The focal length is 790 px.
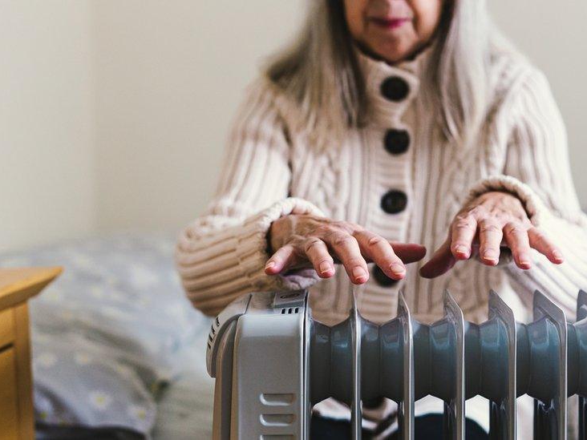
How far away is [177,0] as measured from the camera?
7.42 ft

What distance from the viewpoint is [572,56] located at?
2.00m

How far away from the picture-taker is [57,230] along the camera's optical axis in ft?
7.06

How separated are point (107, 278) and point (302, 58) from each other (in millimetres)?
788

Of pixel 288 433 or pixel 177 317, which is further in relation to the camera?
pixel 177 317

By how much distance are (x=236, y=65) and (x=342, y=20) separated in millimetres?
1145

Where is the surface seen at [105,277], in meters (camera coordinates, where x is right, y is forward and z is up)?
(-0.41, 1.75, -0.13)

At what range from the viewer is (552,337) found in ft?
2.21

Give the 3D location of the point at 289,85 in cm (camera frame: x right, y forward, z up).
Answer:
(-1, 117, 20)

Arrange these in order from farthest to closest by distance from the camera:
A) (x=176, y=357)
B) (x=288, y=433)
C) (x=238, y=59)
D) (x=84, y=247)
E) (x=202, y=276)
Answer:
(x=238, y=59)
(x=84, y=247)
(x=176, y=357)
(x=202, y=276)
(x=288, y=433)

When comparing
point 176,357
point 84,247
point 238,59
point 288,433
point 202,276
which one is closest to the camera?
point 288,433

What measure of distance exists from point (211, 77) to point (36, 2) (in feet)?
1.65

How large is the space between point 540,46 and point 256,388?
1643mm

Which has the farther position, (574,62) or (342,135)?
(574,62)

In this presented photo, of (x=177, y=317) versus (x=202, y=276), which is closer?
(x=202, y=276)

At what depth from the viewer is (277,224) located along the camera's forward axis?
2.71ft

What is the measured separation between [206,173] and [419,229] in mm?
1318

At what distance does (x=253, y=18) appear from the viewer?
2229mm

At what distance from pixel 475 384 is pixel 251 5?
1.73m

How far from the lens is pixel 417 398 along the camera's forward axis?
0.70m

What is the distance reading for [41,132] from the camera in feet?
6.70

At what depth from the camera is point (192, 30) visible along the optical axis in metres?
2.27

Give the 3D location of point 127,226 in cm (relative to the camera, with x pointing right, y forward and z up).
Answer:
(-50, 242, -2)
